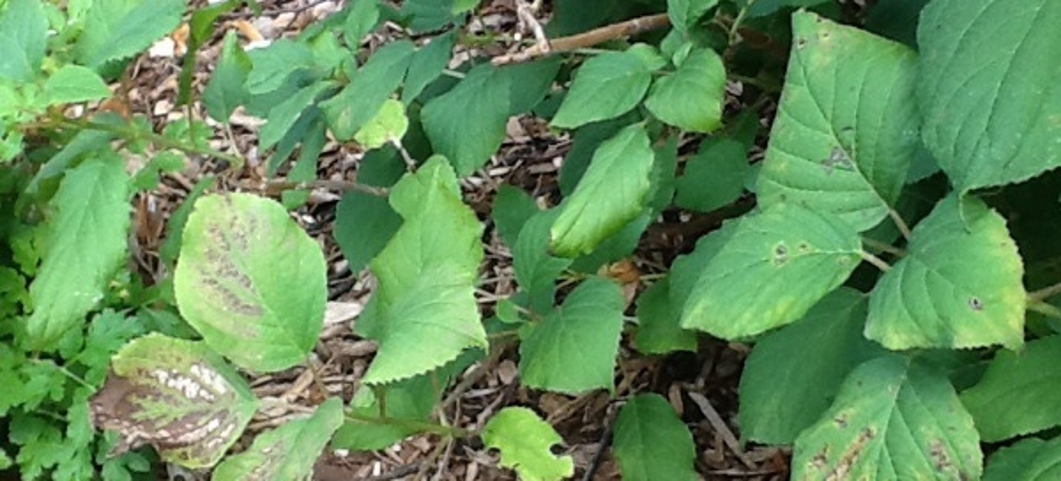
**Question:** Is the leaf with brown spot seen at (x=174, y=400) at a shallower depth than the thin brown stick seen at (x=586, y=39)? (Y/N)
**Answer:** Y.

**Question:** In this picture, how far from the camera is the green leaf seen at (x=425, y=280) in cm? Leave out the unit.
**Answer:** 99

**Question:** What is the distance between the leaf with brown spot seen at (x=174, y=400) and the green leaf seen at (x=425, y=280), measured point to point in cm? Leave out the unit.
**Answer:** 14

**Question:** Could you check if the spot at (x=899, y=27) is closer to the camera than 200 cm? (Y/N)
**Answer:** Y.

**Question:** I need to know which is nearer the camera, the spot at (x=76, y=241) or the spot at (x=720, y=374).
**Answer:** spot at (x=76, y=241)

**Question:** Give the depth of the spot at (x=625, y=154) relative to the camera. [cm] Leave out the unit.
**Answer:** 109

